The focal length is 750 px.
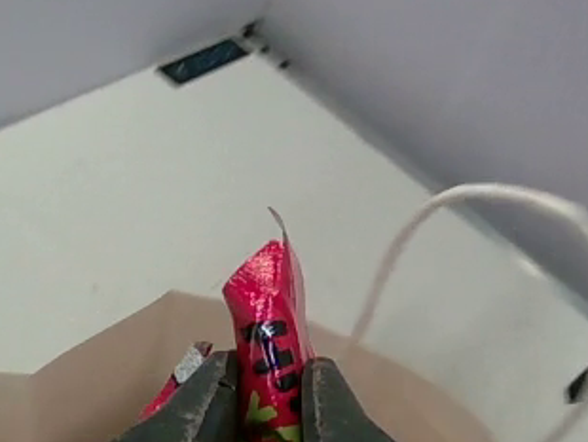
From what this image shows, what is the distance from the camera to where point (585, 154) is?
67.0 cm

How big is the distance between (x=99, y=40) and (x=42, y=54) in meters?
0.059

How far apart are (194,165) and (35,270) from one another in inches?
7.31

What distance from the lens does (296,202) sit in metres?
0.703

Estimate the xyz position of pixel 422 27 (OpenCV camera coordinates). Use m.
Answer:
(0.121, -0.182, 0.722)

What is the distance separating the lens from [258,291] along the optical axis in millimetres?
136

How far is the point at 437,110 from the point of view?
2.465 feet

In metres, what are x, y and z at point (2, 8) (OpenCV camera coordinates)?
(-0.222, -0.161, 0.584)

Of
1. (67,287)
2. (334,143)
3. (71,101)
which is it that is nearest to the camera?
(67,287)

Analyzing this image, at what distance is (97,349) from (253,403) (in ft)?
0.462

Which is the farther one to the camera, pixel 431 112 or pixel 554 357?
pixel 431 112

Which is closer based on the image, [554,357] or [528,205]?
[554,357]

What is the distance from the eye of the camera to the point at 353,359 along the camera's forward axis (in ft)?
0.922

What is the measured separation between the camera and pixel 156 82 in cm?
76.6

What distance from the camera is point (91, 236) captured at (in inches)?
24.24

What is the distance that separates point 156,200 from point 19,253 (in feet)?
0.418

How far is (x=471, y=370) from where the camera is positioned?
0.618 metres

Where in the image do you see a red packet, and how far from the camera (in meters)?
(262, 302), 0.135 meters
